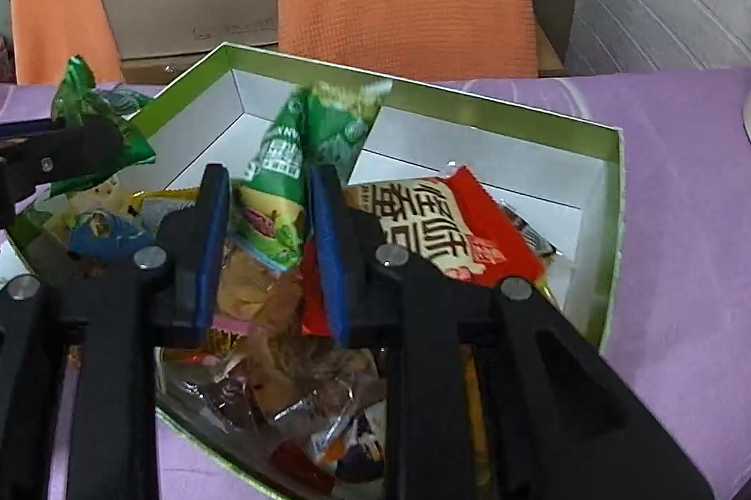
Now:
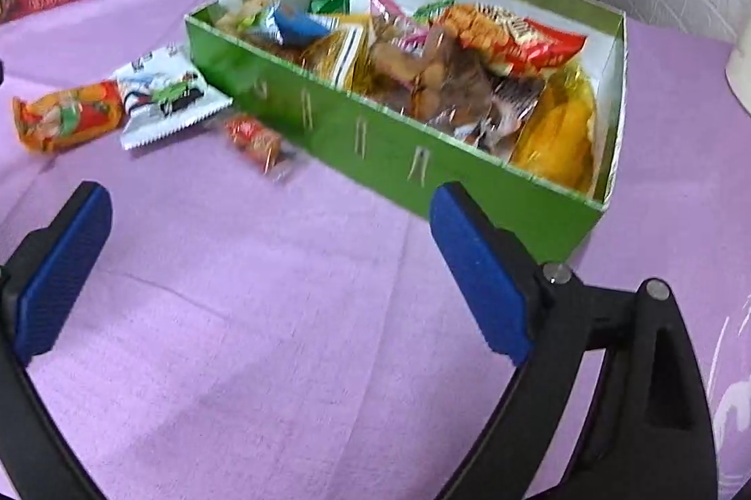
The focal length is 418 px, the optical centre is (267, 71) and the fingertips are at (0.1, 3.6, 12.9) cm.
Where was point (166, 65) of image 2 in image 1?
[9, 267]
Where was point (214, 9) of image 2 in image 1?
[33, 214]
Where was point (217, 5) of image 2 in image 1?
[34, 209]
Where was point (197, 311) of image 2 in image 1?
out of view
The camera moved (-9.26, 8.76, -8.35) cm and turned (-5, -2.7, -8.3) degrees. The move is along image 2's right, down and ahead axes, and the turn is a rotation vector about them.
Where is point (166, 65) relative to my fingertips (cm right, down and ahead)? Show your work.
In image 1: (9, 267)
Lens distortion: too large to triangulate
Depth: about 30.7 cm
Right of the camera: about -7.6 cm
Down from the camera: about -0.5 cm
Offset = (right, down, depth) - fingertips = (-7.6, -0.5, 30.7) - (0.1, 3.6, 12.9) = (-7.7, -4.1, 17.8) cm
Is that point where the fingertips would close? no
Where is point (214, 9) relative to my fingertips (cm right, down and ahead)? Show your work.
In image 1: (33, 214)
Lens distortion: too large to triangulate
Depth: about 29.6 cm
Right of the camera = (x - centre x) * depth / focal length = (214 - 267) * 29.6 / 418 = -3.8 cm
Down from the camera = (y - centre y) * depth / focal length = (9 - 71) * 29.6 / 418 = -4.4 cm
Offset = (right, down, depth) - fingertips = (-3.8, -4.4, 29.6) - (0.1, 3.6, 12.9) = (-3.9, -8.0, 16.7) cm
Is that point where the fingertips would close? no
